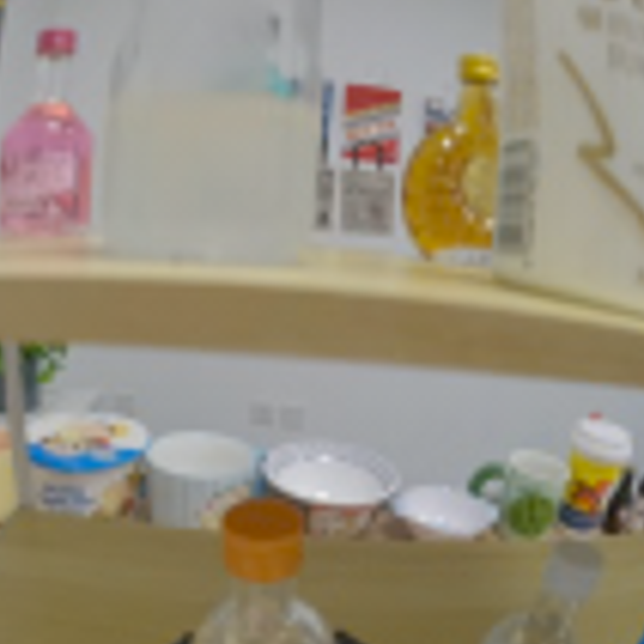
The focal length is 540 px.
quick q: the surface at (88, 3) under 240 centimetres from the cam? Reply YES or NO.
YES
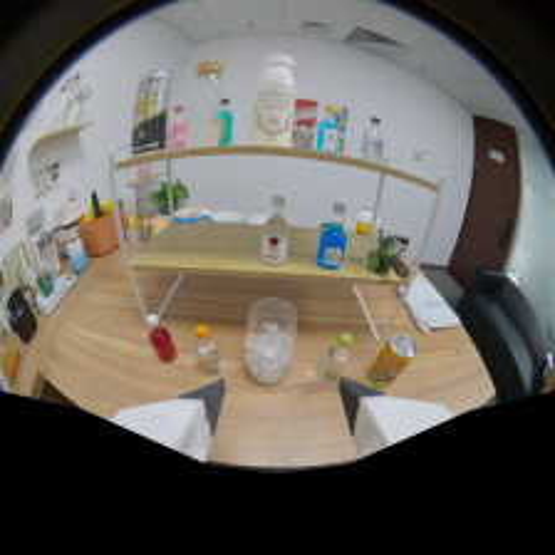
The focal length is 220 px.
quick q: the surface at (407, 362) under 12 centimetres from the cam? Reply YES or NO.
NO
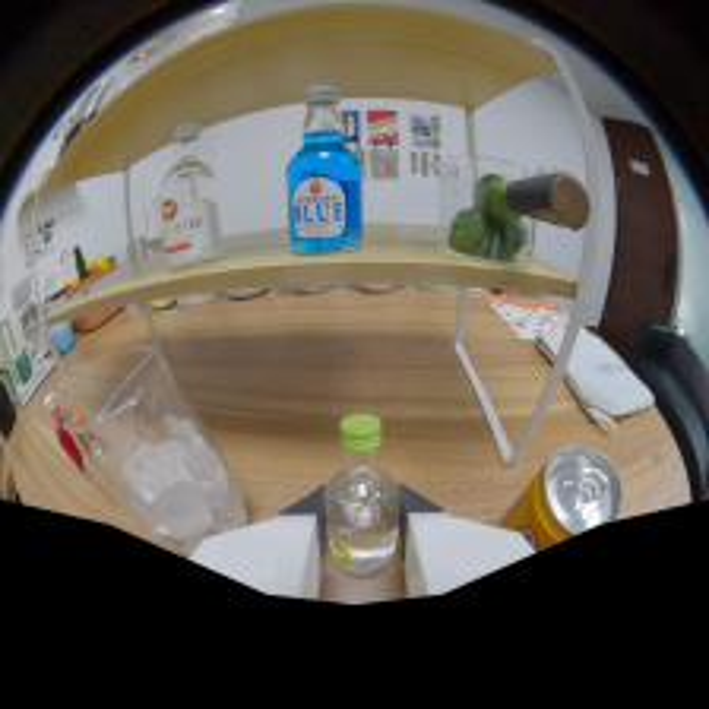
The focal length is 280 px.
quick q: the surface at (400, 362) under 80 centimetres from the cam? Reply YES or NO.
YES
